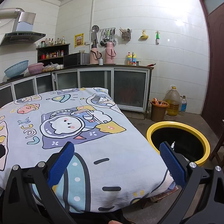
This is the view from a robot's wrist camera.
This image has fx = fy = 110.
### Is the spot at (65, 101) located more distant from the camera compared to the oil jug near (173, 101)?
no

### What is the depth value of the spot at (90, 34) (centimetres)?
About 174.6 centimetres.

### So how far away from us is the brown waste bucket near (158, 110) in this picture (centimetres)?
Roughly 134.2 centimetres.

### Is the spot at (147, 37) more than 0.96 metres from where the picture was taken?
yes

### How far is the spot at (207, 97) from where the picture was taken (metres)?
Its depth is about 1.356 metres.

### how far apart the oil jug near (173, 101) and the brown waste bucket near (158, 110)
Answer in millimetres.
About 452 millimetres.

